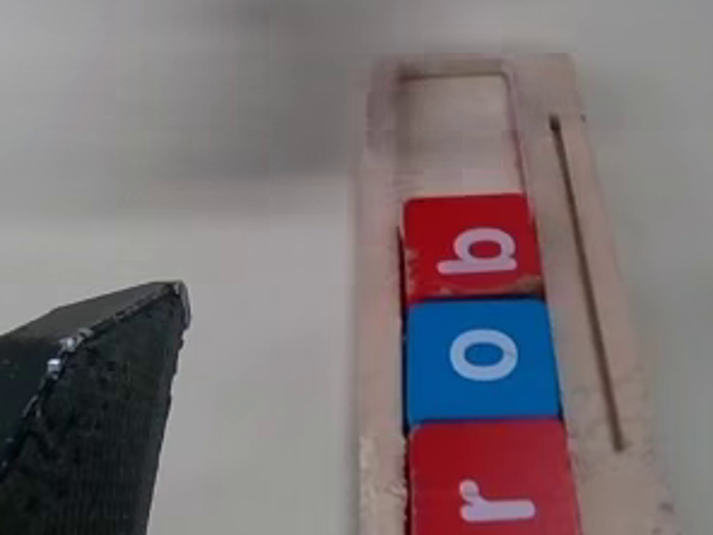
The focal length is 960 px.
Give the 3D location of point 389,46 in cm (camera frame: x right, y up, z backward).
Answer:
(1.0, 6.7, -28.9)

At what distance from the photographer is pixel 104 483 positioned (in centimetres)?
8.1

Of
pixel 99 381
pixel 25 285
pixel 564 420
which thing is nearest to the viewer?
pixel 99 381

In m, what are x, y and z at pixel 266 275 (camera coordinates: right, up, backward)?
(-0.021, -0.002, -0.229)

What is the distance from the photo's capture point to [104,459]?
0.266 feet

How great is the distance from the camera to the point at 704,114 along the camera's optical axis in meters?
0.260

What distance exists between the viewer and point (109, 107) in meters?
0.278

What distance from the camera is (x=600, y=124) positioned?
0.849 ft

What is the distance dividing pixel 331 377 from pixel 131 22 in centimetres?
15.7

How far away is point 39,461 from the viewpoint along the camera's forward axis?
7.0 cm

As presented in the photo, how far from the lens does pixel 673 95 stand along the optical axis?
0.873 feet

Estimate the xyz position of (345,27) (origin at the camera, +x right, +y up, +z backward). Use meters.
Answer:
(-0.003, 0.075, -0.297)

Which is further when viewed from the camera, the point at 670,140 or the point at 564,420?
the point at 670,140

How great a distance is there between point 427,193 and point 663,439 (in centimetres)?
8.5

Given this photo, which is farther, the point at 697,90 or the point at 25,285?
the point at 697,90

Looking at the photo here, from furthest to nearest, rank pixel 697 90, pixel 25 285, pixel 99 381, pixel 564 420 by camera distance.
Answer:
pixel 697 90 → pixel 25 285 → pixel 564 420 → pixel 99 381

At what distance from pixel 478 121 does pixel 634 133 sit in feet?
0.141

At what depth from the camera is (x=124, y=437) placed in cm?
8.6

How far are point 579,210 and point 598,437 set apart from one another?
65 mm

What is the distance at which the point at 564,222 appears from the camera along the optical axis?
0.229 m

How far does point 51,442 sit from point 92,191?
7.45 inches

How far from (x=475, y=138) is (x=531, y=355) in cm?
7.7
